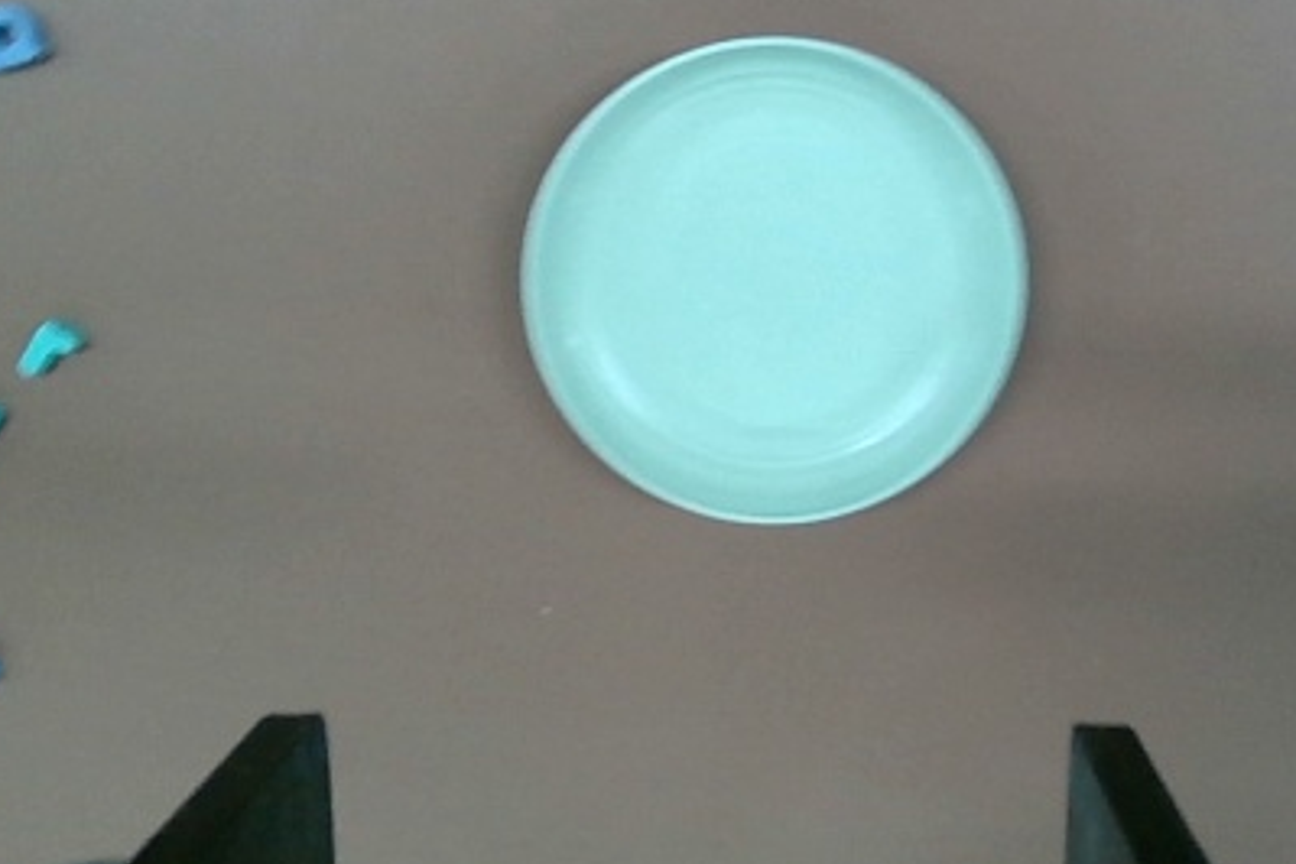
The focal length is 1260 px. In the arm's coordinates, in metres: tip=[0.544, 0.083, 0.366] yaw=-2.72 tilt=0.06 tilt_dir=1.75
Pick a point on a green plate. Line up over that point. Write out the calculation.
Green plate: pixel (774, 264)
Going straight down, the gripper lands at: (772, 285)
Error right in the picture ≈ 0.001 m
Error up in the picture ≈ 0.009 m
Picture right, in the arm's axes = (cos(yaw), sin(yaw)) = (cos(-2.72), sin(-2.72)) = (-0.912, -0.409)
Picture up, in the arm's axes = (-sin(yaw), cos(yaw)) = (0.409, -0.912)
Move = error right · picture right + error up · picture up = 0.001 · (-0.912, -0.409) + 0.009 · (0.409, -0.912) = (0.003, -0.009) m
New position = tip + move = (0.544, 0.083) + (0.003, -0.009) = (0.547, 0.074) m
Distance to move = √(0.003² + (-0.009)²) = 0.009 m
Lined up already (within 0.02 m)? 0.009 < 0.02, so yes
